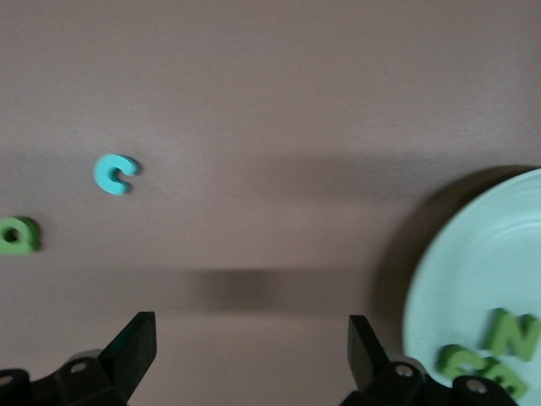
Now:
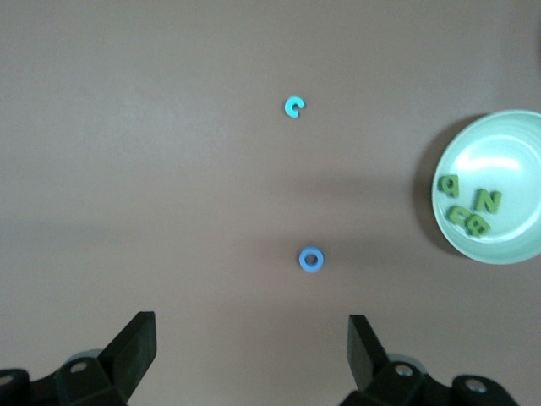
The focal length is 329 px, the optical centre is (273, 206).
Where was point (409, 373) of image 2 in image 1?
on the gripper
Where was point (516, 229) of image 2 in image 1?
out of view
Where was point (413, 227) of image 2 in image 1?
hidden
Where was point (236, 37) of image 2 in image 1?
out of view
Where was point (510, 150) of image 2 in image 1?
out of view
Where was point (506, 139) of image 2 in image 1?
out of view
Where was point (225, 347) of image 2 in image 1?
out of view
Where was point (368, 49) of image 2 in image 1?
[253, 50]
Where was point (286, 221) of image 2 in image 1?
hidden
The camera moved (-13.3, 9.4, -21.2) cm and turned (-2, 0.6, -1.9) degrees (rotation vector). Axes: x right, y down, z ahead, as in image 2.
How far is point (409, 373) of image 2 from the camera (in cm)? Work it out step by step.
Match in image 1: it moves with the camera, so can't triangulate
Depth ≈ 10.2 cm
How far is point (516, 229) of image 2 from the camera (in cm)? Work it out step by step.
Match in image 1: out of view, so can't triangulate
Depth ≈ 44.8 cm
